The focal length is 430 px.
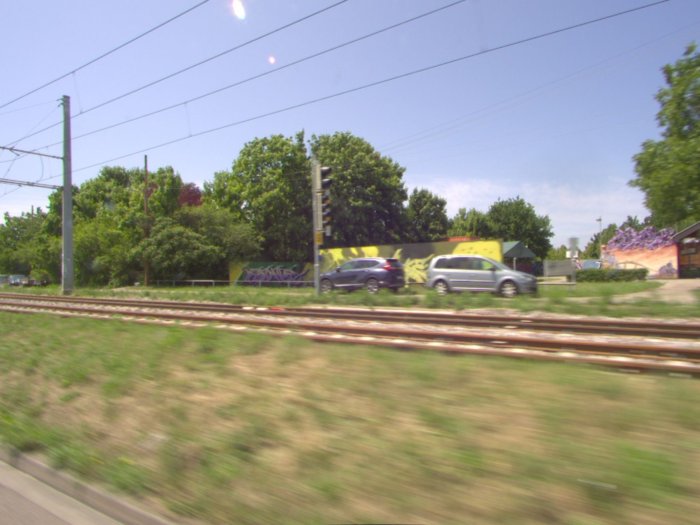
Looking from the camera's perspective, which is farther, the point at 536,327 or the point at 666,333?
the point at 536,327

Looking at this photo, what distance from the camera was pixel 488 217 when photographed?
73.1 metres

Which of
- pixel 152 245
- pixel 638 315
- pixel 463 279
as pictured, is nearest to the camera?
pixel 638 315

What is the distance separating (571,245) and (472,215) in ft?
173

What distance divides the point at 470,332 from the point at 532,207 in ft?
226

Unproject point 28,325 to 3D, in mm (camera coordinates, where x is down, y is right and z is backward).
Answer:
(1087, -5709, -8011)

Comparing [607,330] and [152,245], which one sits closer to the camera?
[607,330]

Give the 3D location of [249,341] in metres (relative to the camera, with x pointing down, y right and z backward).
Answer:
(0.89, -1.16, -5.05)

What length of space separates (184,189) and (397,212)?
21563 millimetres

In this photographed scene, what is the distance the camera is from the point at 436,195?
52288mm

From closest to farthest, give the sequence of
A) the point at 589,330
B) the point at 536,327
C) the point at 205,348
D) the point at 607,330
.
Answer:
the point at 205,348 < the point at 589,330 < the point at 536,327 < the point at 607,330

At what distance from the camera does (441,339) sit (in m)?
6.87

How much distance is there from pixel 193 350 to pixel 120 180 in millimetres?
54638

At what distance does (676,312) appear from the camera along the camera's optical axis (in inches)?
331

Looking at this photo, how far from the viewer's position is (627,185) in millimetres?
21772

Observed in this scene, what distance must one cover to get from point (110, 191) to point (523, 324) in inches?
2048

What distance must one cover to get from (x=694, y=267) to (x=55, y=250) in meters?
57.3

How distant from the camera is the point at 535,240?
67.0 metres

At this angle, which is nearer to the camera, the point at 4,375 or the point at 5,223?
the point at 4,375

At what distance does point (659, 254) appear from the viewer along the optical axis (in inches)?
1450

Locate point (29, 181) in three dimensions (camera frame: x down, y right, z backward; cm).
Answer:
(-419, -1733, -2453)

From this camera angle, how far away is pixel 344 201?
131ft

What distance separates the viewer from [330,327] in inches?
321
